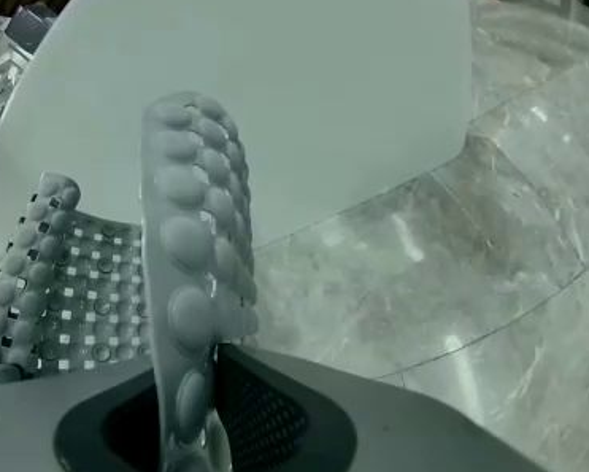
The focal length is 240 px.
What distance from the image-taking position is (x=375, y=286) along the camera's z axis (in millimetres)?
463

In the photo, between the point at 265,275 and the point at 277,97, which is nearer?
the point at 277,97

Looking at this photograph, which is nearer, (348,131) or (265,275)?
(348,131)

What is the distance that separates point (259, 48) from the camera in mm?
256

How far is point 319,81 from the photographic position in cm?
30.9

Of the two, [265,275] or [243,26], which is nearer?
[243,26]

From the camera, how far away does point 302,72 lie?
294 millimetres

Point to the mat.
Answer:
(51,280)

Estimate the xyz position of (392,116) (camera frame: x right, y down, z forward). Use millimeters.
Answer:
(173, -192, 388)

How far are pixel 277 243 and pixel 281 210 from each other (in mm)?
107

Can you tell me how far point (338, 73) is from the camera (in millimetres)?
307

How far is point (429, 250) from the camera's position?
46.1 cm

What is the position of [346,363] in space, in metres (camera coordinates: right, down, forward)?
(0.101, 0.221, 0.415)

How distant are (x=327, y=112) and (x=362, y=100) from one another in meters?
0.058

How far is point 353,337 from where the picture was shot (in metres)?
0.433

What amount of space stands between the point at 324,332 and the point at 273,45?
1.531 feet

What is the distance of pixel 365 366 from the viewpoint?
1.325 feet

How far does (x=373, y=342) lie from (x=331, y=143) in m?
0.344
